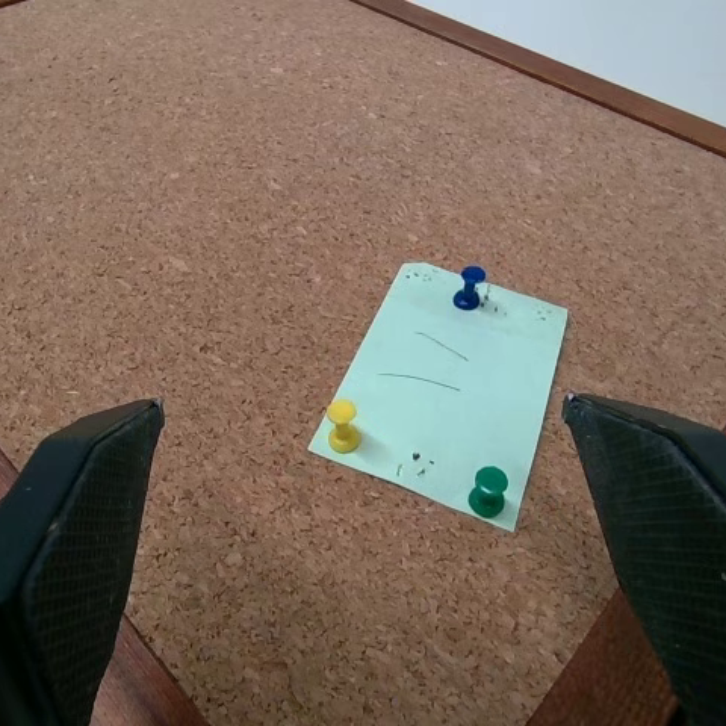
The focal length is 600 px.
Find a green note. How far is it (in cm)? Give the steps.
Position in the image: (445, 390)
Endpoints: (359, 348), (542, 422)
Span in pixels = √((542 - 359)² + (422 - 348)²) = 197 px
Actual span ≈ 5.0 cm
Depth = focal length × actual span / span in pixels = 600 × 5.0 / 197 = 15.2 cm
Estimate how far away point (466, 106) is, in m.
0.244
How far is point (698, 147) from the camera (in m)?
0.229
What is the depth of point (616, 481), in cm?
8.7
